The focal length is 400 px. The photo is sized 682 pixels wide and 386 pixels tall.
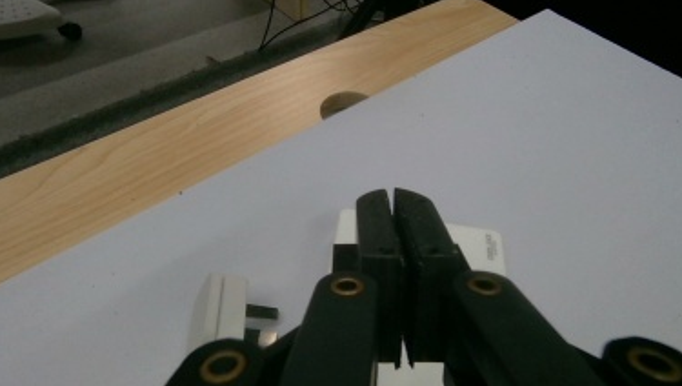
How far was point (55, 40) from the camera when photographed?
139.1 centimetres

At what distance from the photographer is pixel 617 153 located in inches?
10.91

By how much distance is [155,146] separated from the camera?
287mm

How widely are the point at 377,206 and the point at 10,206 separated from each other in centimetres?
26.3

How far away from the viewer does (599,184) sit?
258mm

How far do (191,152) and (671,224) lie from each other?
0.321 metres

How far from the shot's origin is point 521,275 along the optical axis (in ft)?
0.701

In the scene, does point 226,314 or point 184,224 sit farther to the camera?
point 184,224

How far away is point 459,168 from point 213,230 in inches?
6.26

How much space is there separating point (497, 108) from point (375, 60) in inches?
4.84

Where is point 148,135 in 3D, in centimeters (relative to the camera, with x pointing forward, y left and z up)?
(29.3, 14.2, 4.2)

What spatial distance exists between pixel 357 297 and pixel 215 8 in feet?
5.744

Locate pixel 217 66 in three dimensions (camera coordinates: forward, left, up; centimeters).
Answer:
(134.7, 41.7, 42.7)

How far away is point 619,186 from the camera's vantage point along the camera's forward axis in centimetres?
25.8

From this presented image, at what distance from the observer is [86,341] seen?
0.598ft

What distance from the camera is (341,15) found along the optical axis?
158.1 cm

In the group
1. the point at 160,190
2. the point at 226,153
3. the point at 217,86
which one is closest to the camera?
the point at 160,190

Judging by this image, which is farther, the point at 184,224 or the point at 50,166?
the point at 50,166

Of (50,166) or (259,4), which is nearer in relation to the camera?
(50,166)

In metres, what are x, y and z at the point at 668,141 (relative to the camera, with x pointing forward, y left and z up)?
(0.288, -0.244, 0.039)

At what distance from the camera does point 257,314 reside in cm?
18.0

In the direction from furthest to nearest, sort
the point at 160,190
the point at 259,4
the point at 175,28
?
the point at 259,4 → the point at 175,28 → the point at 160,190

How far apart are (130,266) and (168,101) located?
115.7 cm
